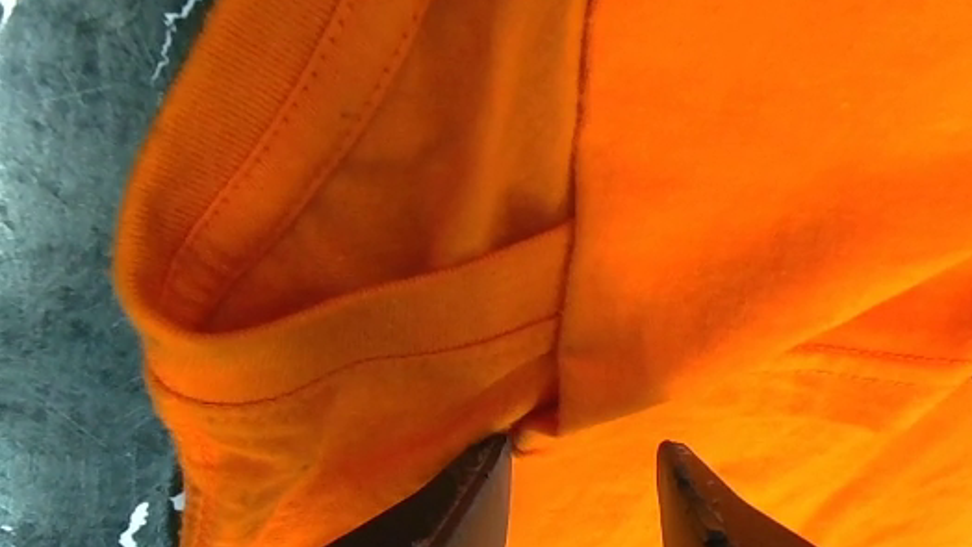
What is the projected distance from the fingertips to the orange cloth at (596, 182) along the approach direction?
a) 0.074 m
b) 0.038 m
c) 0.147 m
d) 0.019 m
d
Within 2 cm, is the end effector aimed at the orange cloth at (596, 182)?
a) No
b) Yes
a
